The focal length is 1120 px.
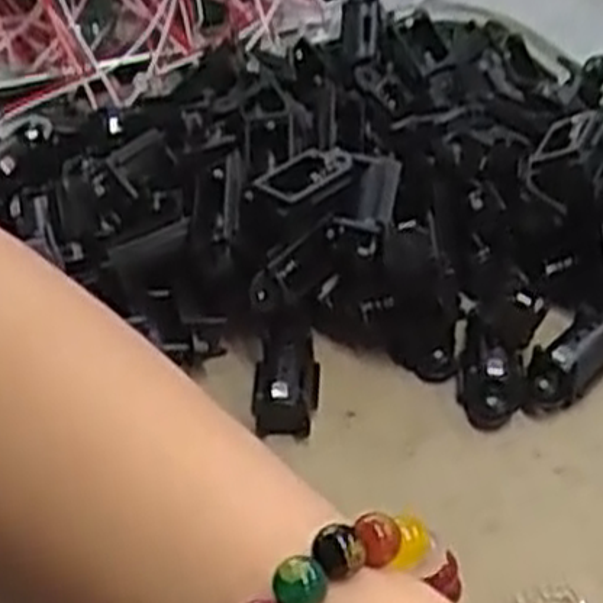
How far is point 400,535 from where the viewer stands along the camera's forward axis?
0.166 metres

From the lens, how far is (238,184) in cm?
31.2

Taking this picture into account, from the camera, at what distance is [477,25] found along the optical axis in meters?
0.401

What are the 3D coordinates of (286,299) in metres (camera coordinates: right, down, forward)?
(-0.004, 0.000, 0.321)

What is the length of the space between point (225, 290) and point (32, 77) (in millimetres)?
138

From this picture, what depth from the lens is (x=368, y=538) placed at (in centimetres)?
16.2

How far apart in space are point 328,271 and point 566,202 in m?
0.071

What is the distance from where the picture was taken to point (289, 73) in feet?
1.251

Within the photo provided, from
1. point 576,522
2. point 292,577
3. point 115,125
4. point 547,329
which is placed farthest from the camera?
point 115,125

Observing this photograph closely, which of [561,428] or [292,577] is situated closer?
[292,577]

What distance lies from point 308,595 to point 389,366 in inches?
6.71

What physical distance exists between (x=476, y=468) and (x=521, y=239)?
0.240ft

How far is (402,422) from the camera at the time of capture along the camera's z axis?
1.016 feet

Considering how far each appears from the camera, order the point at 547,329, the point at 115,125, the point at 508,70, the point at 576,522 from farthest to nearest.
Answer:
1. the point at 508,70
2. the point at 115,125
3. the point at 547,329
4. the point at 576,522

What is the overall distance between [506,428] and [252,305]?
7.8cm

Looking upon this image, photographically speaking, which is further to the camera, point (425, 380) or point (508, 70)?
point (508, 70)

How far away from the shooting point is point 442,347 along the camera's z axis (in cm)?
31.4

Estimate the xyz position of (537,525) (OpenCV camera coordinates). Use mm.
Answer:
(60, 57, 283)

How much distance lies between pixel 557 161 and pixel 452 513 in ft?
0.351

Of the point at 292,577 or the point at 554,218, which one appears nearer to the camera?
the point at 292,577

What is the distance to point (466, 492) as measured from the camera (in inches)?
11.52

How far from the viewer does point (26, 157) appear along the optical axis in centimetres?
34.2

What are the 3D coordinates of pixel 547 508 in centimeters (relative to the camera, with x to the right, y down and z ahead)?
(6.4, 5.3, 28.6)
